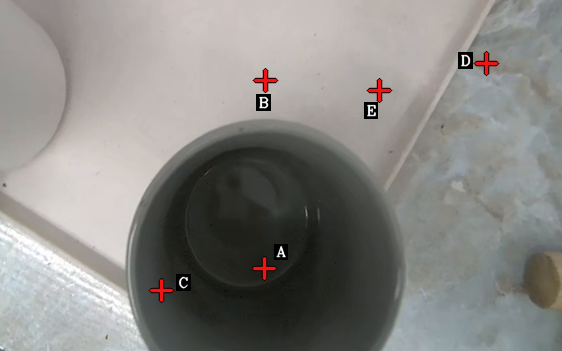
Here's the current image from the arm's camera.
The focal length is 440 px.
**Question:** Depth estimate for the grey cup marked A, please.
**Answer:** I'd say 23.9 centimeters.

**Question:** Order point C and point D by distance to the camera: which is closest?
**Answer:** Point C is the nearer one.

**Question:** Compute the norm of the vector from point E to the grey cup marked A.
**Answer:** Best guess: 11.0 centimeters.

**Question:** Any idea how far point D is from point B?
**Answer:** They're about 12.3 centimeters apart.

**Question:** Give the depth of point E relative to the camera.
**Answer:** Point E sits about 24.6 centimeters away.

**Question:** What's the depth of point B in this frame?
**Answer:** Its depth is about 23.9 centimeters.

